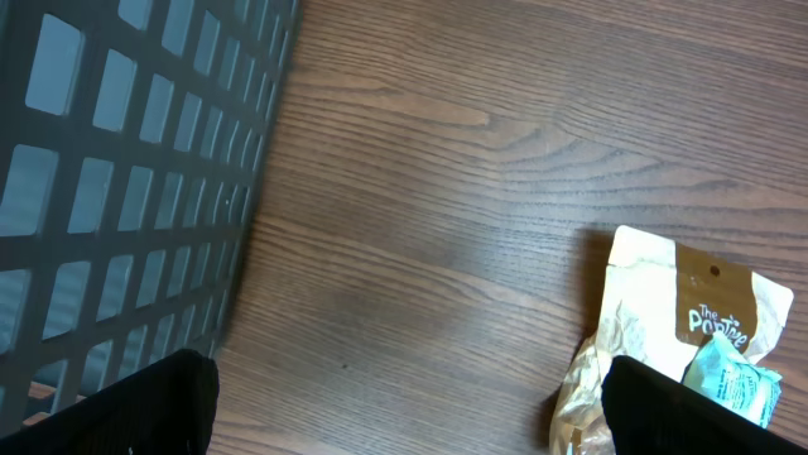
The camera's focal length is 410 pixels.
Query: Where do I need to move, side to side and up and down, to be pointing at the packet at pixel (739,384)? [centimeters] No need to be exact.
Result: right 20 centimetres, then down 11 centimetres
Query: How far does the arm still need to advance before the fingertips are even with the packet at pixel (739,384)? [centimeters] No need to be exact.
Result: 10 centimetres
